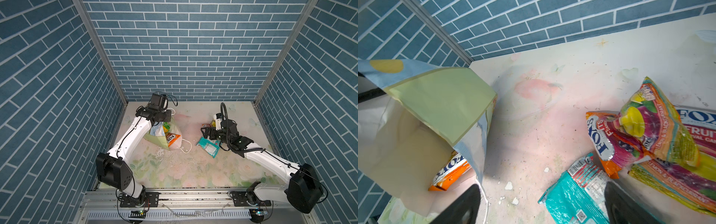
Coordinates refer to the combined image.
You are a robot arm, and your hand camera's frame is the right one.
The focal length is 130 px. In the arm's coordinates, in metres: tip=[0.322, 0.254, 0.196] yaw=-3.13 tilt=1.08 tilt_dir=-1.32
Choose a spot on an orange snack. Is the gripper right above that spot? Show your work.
Orange snack: pixel (450, 170)
Going straight down, the gripper lands at: (574, 196)
Gap right in the image ≈ -0.219 m
Gap up in the image ≈ 0.041 m
Image right, in the arm's axes = (cos(yaw), sin(yaw)) = (cos(-3.13), sin(-3.13)) = (-1.000, -0.012)
Image up, in the arm's axes = (-sin(yaw), cos(yaw)) = (0.012, -1.000)
Move = gap right × image right + gap up × image up = -0.219 × (-1.000, -0.012) + 0.041 × (0.012, -1.000) = (0.219, -0.038) m
Goal = tip + move = (0.322, 0.254) + (0.219, -0.038) = (0.541, 0.216) m
Length of the move = √(0.219² + (-0.038)²) = 0.222 m
Lined up (within 0.02 m)? 0.222 ≥ 0.02, so no
